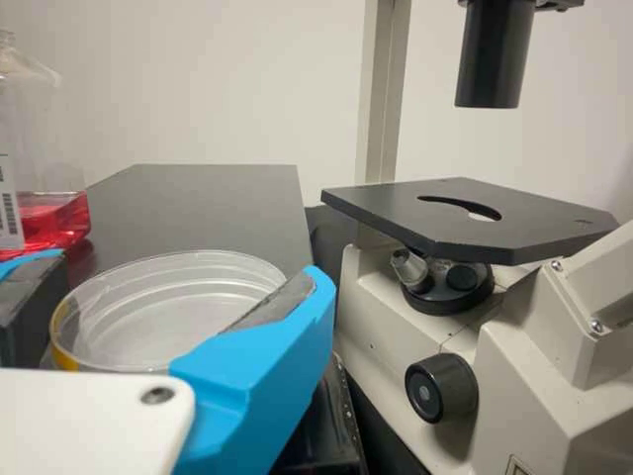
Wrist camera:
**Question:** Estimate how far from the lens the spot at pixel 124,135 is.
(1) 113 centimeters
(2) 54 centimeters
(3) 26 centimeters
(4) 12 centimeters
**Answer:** 1

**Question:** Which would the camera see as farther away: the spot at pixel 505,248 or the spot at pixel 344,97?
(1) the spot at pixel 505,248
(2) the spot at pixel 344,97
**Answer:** 2

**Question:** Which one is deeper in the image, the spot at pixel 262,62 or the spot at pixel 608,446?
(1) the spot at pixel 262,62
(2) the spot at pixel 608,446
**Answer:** 1

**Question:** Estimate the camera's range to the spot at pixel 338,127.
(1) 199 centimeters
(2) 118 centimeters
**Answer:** 2

